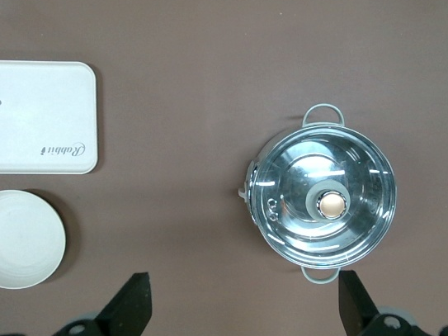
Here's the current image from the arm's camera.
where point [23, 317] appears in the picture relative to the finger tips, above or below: below
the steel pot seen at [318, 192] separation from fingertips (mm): 338
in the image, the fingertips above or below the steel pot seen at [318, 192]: below
